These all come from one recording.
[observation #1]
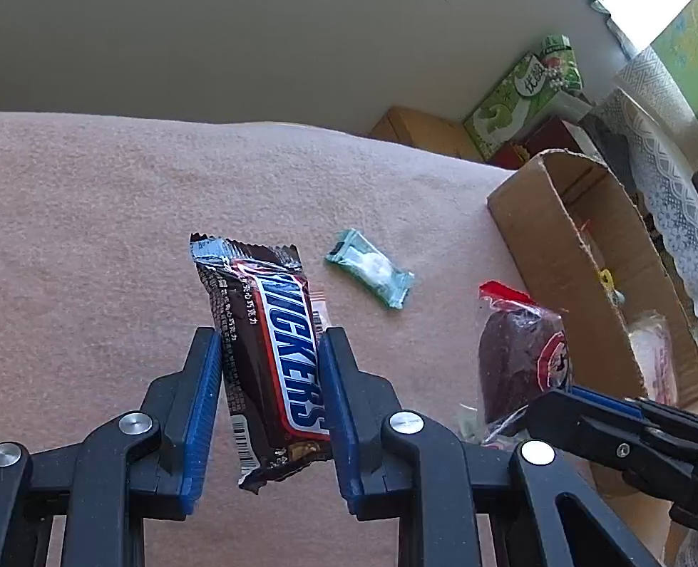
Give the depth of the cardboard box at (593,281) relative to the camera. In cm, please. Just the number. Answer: 25.4
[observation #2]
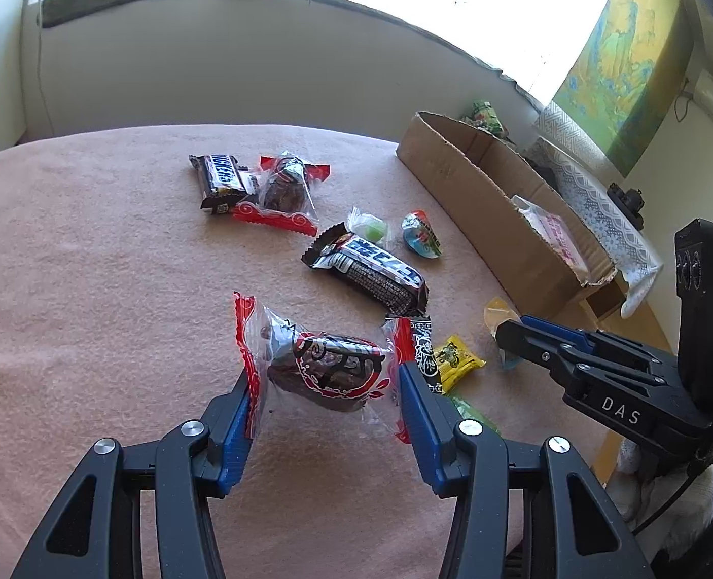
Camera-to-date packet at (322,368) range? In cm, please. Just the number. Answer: 10.4
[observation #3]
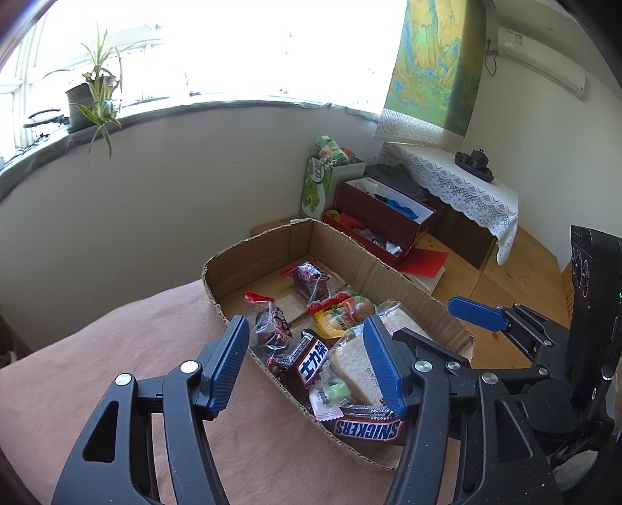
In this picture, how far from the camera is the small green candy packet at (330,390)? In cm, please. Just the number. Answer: 17.3
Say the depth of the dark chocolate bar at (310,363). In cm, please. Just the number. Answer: 19.3
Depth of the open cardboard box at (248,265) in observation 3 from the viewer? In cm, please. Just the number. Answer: 28.6
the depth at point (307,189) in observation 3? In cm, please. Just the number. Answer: 85.7
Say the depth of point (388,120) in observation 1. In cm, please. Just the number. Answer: 84.9
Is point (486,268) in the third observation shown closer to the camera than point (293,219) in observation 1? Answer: No
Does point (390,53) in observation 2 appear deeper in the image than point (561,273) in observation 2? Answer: Yes
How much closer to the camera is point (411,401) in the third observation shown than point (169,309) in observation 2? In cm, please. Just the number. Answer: 7.6
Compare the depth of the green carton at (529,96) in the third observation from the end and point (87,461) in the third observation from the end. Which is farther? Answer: green carton at (529,96) in the third observation from the end
